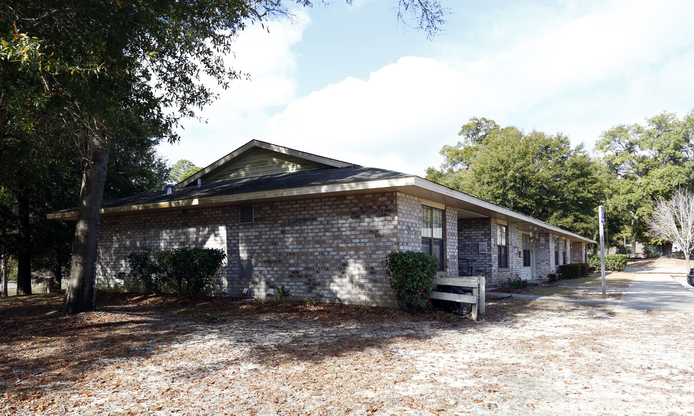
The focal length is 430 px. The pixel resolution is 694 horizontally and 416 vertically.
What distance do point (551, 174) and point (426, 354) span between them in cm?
3292

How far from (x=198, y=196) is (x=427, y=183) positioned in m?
6.62

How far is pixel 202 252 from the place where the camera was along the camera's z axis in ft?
39.6

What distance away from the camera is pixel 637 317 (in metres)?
9.74

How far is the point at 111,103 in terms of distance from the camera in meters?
7.71

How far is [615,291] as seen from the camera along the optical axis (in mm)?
16172

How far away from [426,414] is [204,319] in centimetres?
648

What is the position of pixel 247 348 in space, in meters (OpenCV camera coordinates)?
(-1.49, 2.10, 6.45)

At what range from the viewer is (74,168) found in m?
18.4

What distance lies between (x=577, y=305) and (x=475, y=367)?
8089 mm

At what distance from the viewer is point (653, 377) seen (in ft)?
16.7

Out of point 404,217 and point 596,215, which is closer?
point 404,217

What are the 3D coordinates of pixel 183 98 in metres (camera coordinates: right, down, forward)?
(-4.05, -2.72, 10.68)

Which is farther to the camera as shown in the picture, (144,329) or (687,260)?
(687,260)

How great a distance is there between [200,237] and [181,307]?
258cm

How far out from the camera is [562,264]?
1201 inches

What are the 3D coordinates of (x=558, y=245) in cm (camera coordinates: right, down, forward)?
(1458, 260, 2958)

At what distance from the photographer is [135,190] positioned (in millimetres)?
21625

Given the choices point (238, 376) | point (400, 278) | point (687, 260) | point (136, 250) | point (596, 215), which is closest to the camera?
point (238, 376)

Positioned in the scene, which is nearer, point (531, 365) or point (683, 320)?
point (531, 365)

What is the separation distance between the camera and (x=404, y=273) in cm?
941

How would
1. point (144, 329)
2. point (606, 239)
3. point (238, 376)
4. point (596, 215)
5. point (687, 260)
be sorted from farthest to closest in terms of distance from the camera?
1. point (606, 239)
2. point (596, 215)
3. point (687, 260)
4. point (144, 329)
5. point (238, 376)

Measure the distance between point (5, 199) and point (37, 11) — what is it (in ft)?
50.2
